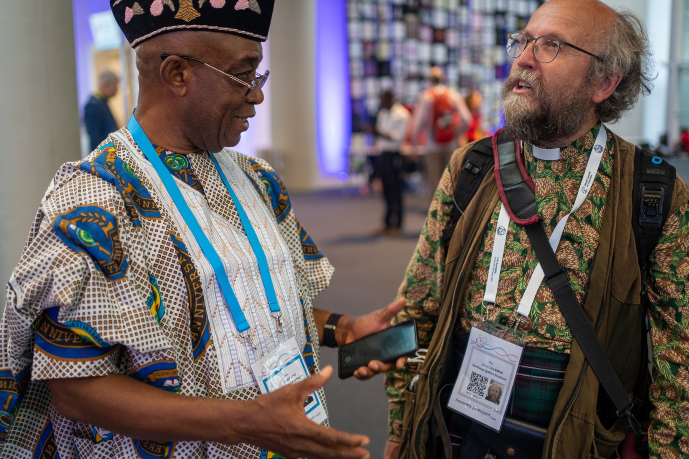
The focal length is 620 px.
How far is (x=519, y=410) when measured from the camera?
5.06ft

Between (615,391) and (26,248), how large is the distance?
1278mm

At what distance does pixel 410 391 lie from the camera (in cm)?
171

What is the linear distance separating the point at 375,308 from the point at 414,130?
329 centimetres

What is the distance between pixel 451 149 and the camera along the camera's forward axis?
738 centimetres

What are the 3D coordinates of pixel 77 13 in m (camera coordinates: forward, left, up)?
(15.95, 6.93, 5.61)

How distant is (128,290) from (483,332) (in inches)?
34.8

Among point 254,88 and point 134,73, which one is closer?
point 254,88

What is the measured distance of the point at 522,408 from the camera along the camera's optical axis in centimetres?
154

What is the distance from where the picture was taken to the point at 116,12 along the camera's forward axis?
50.9 inches

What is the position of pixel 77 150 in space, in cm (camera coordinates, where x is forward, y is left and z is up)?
(346, 150, 45)

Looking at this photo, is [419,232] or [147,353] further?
[419,232]

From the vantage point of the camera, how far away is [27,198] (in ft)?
10.8

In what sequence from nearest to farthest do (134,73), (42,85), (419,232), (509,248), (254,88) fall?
(254,88), (509,248), (42,85), (419,232), (134,73)

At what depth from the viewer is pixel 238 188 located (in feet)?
4.64

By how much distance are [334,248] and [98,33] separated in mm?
10757

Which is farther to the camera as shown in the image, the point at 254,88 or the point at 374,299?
the point at 374,299

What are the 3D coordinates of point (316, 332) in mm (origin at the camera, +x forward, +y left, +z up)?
(1499, 68, -248)

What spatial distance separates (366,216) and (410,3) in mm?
6167

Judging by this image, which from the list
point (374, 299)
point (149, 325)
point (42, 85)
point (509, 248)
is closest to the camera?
point (149, 325)

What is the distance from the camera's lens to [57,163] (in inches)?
131

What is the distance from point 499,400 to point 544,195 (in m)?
0.53

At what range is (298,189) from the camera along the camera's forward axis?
12.1 metres
